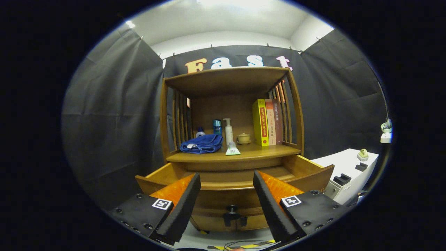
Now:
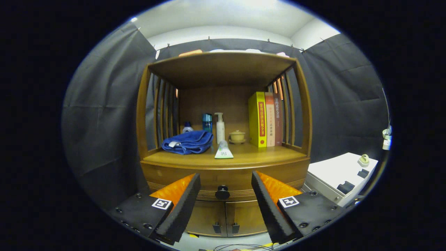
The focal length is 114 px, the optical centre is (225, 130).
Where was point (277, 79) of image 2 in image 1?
[275, 86]
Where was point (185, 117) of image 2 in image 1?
[198, 123]
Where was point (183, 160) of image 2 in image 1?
[200, 158]
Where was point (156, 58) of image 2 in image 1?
[163, 67]
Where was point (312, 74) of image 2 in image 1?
[311, 75]
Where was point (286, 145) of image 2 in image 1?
[285, 144]
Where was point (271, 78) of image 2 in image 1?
[271, 85]
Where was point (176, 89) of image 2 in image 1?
[188, 99]
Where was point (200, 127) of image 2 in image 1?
[211, 132]
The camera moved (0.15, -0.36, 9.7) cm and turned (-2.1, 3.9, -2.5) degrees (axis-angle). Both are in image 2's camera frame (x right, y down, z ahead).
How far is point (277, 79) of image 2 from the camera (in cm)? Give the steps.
Same point in image 1: (275, 86)
Lens distortion: too large to triangulate
Estimated depth ~ 49.7 cm
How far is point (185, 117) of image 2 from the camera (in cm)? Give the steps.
Same point in image 1: (198, 123)
Lens distortion: small
With the camera's turn undone = (198, 123) rotated by (2.1, -3.9, 2.5) degrees = (190, 117)
Parallax in x = 190 - 185 = 5 px, too small to triangulate
Estimated depth ~ 66.4 cm
